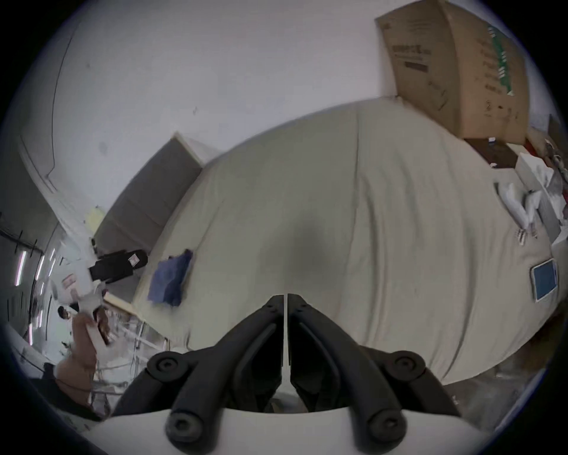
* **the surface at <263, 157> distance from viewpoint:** 71.5 centimeters.
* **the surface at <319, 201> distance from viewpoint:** 40.3 centimeters.
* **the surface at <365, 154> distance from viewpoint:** 43.0 centimeters.
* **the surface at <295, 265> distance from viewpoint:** 33.3 centimeters.
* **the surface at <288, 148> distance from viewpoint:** 65.7 centimeters.
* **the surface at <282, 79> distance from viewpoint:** 71.4 centimeters.
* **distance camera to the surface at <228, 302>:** 35.1 centimeters.
